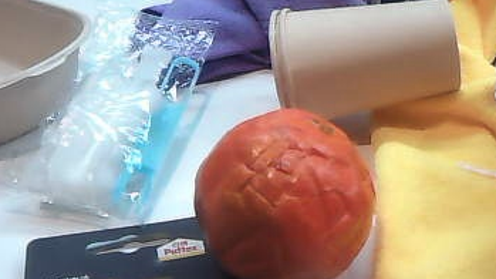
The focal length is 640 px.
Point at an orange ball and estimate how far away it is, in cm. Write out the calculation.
Pixel: (284, 191)
Edge pixels: (204, 231), (368, 171)
Size in pixels = √((368 − 204)² + (231 − 171)²) = 175 px
Actual size ≈ 7.1 cm
Distance from the camera = focal length × actual size ÷ size in pixels = 640 × 7.1 ÷ 175 = 26.0 cm
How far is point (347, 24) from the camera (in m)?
0.356
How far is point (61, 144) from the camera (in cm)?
32.2
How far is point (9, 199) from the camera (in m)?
0.330
